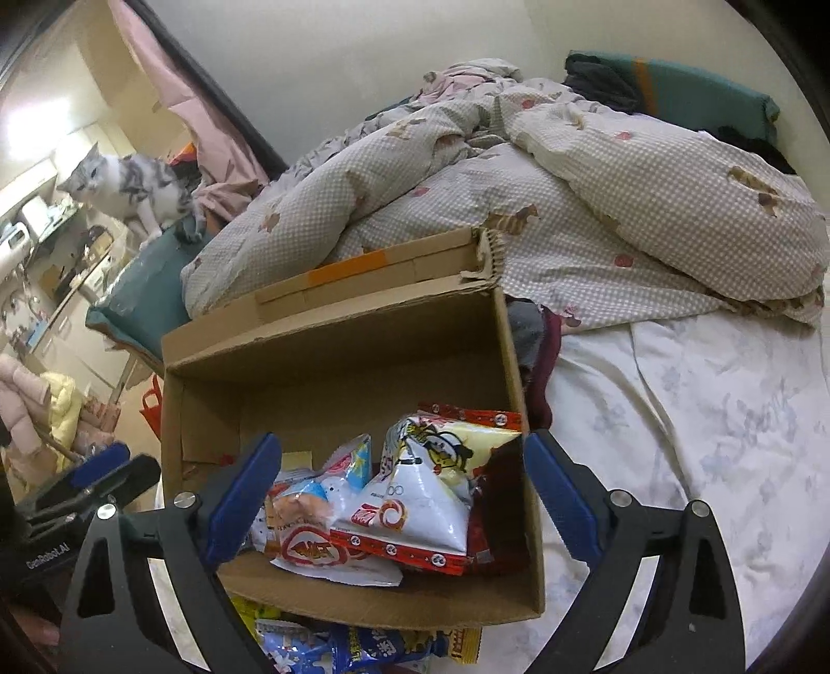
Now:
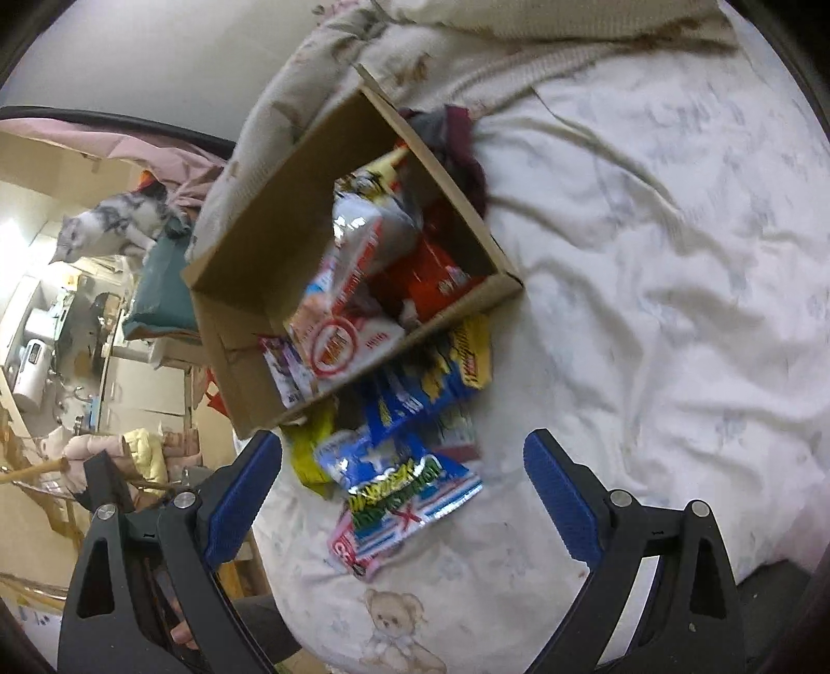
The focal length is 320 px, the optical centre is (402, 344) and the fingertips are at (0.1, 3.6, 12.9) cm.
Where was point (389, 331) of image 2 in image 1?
[387, 573]
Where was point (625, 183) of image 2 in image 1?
[673, 497]
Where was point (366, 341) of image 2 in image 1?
[355, 564]
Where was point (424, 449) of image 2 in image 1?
out of view
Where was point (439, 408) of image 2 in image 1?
[410, 657]
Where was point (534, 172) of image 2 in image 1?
[597, 438]
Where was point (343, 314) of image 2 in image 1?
[343, 543]
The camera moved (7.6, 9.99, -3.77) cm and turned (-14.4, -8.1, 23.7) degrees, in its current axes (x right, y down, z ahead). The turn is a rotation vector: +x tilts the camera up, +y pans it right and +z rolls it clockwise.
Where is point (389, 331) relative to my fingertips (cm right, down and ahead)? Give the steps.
In image 1: (387, 573)
Lens distortion: too large to triangulate
Depth ≈ 23.5 cm
Right of the camera = (x - centre x) · depth / focal length = (389 - 402) · 23.5 / 320 = -1.0 cm
Down from the camera = (y - centre y) · depth / focal length = (331 - 344) · 23.5 / 320 = -1.0 cm
From the fingertips = (right, down, depth) - fingertips = (-1.0, -1.0, 23.5) - (0.1, 3.6, 12.9) = (-1.1, -4.6, 10.6) cm
Between the fingers? no
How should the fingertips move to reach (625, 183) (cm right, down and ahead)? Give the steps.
In image 1: (673, 497)
Lens distortion: too large to triangulate
Depth ≈ 16.8 cm
Right of the camera ≈ 16.3 cm
Down from the camera ≈ -11.8 cm
From the fingertips = (right, down, depth) - fingertips = (16.3, -11.8, 16.8) - (0.1, 3.6, 12.9) = (16.2, -15.4, 3.9) cm
Between the fingers? no
